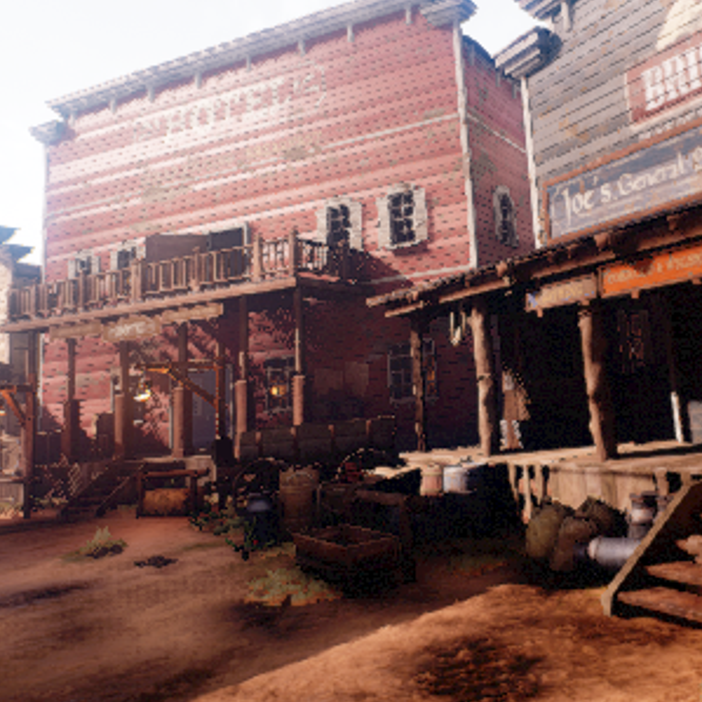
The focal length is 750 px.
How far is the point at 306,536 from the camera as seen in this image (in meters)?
9.57

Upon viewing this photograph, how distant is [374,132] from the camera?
20.2 meters

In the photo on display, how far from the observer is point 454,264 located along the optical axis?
18.7 meters

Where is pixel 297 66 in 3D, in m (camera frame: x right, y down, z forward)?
(-1.51, -8.36, 21.78)

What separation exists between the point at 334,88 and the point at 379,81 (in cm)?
150

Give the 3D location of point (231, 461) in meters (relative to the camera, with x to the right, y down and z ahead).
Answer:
(-2.11, 1.97, 15.58)

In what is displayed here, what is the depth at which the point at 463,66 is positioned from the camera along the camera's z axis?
18.7 metres

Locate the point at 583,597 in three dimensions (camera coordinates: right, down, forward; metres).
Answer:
(2.29, 2.35, 7.36)

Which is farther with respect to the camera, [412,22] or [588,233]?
[412,22]

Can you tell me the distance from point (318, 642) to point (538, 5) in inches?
414

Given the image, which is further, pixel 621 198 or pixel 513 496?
pixel 513 496

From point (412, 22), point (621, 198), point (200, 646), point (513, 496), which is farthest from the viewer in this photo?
point (412, 22)

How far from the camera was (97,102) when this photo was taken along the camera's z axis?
26446 millimetres

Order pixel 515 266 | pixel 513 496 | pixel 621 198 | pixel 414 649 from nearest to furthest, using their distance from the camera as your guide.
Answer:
pixel 414 649, pixel 621 198, pixel 515 266, pixel 513 496

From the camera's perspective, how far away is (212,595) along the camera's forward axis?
31.5 ft

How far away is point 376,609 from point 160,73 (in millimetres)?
21147

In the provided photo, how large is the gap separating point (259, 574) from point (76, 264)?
19.0 metres

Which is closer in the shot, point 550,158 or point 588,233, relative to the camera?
point 588,233

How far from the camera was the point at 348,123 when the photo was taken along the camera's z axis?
2069 cm

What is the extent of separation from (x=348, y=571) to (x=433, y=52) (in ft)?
48.8

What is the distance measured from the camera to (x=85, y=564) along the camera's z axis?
497 inches

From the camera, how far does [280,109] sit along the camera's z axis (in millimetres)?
22081

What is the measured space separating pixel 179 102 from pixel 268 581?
18789 mm
